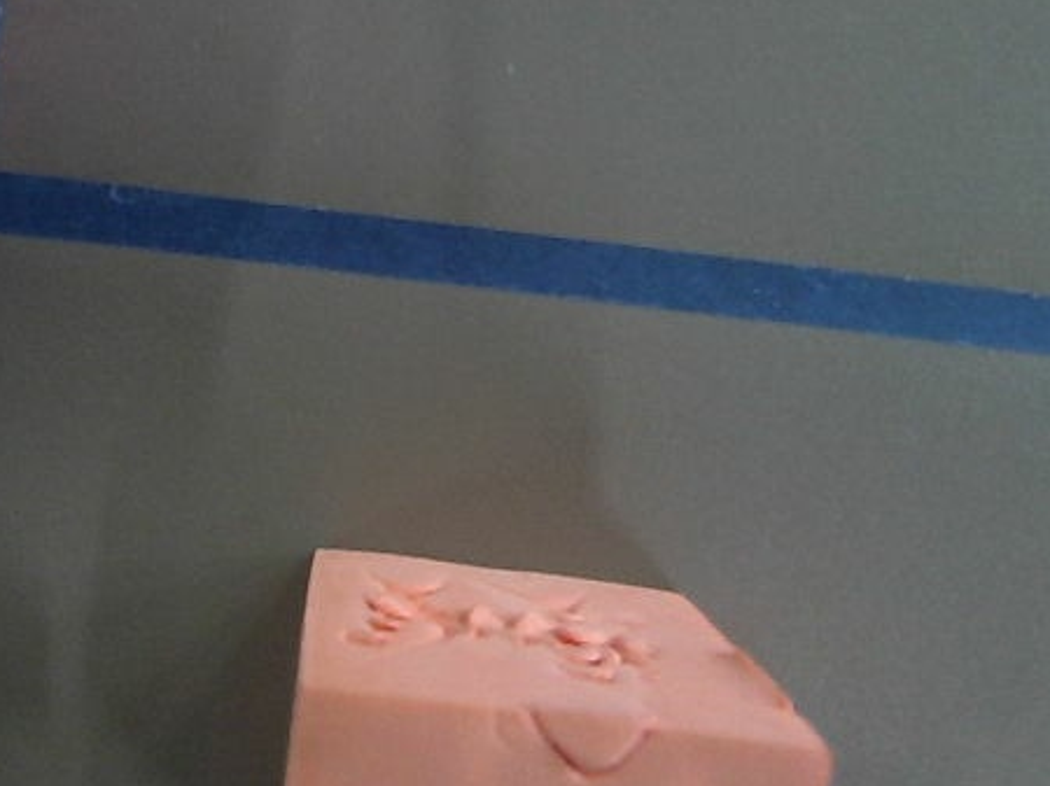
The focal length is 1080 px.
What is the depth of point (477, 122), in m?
0.174
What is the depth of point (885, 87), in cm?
17.6
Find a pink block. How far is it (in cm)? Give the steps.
Position in the image: (500, 726)
Endpoints: (295, 715), (829, 768)
Size in pixels = √((829 - 295)² + (768 - 715)²) = 537 px
Actual size ≈ 6.0 cm
Distance from the camera = focal length · actual size / size in pixels = 1080 · 6.0 / 537 = 12.1 cm
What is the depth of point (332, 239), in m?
0.174
